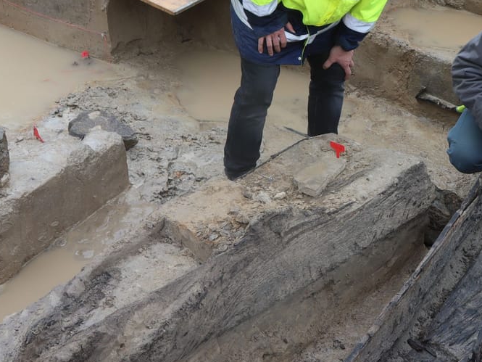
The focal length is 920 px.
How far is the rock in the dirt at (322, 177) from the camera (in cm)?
437.1
